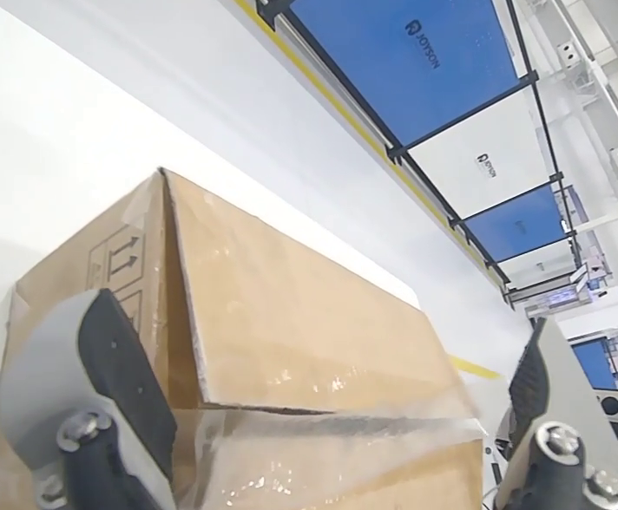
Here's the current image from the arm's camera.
The camera's distance to the surface at (40,398) comes out to 8 cm.
Depth comparison of the surface at (128,381) and the surface at (226,28): the farther is the surface at (226,28).
The distance between the lens and the surface at (385,94) is 288 cm.
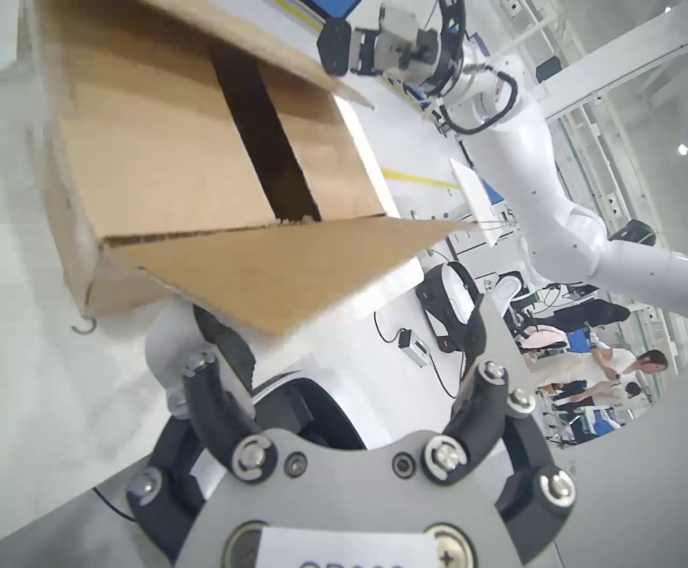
The camera's distance to the surface at (124,392) comes out to 22 cm.
Depth comparison of the surface at (228,399) and the surface at (399,361): the farther is the surface at (399,361).
The distance between the lens and the surface at (365,18) is 248 cm.
